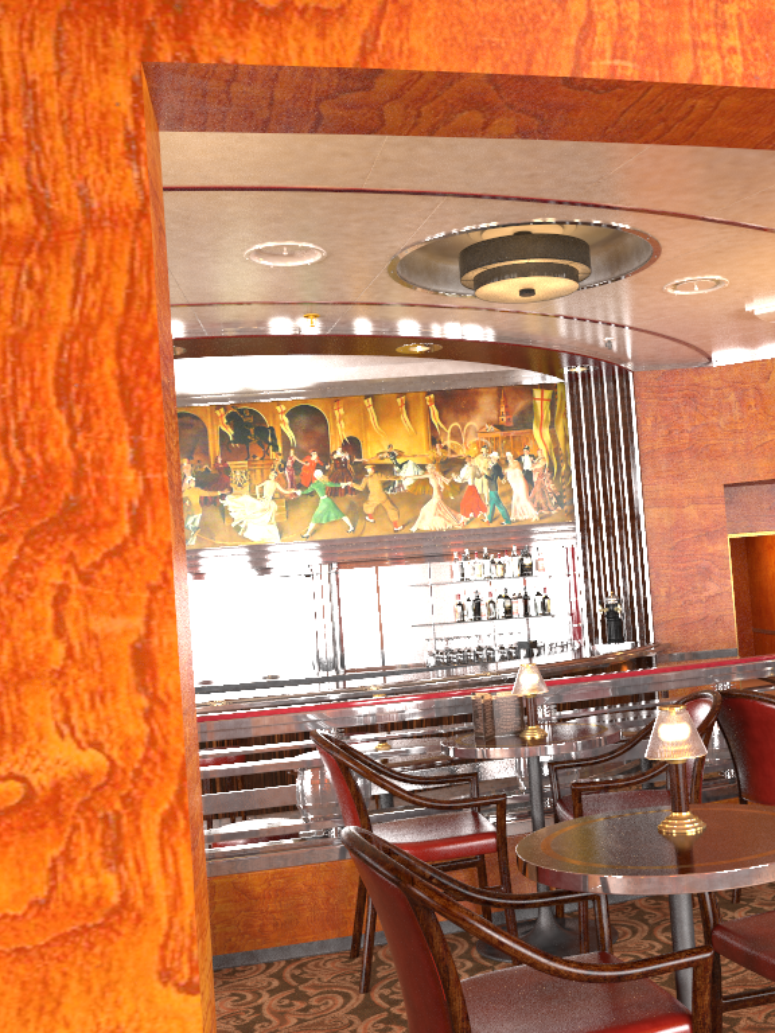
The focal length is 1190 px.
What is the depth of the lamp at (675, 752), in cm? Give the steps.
Opposite edges: (675, 705), (675, 837)
Real size ≈ 27.2 cm
Size in pixels = 837 − 705 = 132 px
Depth = focal length × real size / size in pixels = 1190 × 27.2 / 132 = 245.2 cm
